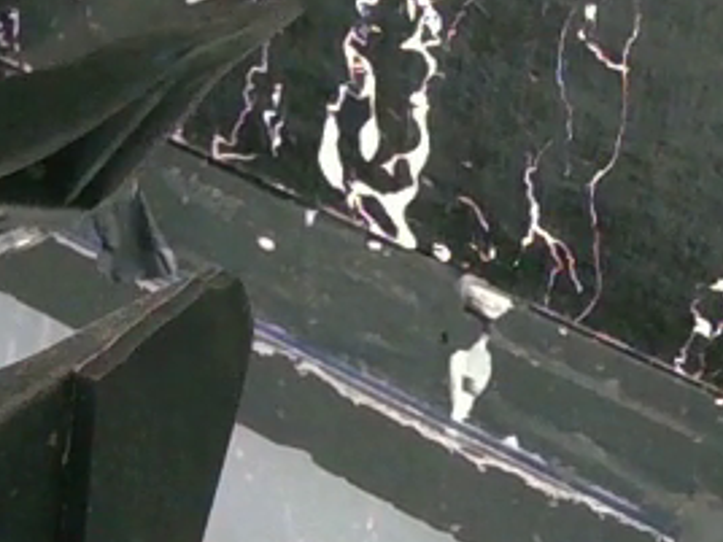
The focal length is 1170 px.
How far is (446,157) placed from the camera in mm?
357

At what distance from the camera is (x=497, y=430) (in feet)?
1.336

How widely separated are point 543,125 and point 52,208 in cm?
12.9

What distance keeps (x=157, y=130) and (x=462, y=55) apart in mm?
85

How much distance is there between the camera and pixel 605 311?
349 millimetres

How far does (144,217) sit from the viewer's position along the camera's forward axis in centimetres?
47.1

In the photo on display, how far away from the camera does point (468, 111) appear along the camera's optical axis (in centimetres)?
34.2

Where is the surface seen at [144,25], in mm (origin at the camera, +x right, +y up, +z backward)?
(-70, 82, -402)

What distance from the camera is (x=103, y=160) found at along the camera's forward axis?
0.313 m

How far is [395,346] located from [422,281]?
1.37 inches

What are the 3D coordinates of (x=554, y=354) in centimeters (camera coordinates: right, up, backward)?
(6.2, -2.7, -37.2)

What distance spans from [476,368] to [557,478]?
0.047m

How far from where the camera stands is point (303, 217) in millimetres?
413

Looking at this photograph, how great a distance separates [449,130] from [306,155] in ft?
0.204

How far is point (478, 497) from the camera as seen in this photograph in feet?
1.411

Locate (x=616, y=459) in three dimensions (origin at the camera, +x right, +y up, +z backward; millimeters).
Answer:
(83, -62, -379)

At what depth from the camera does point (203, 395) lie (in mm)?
140
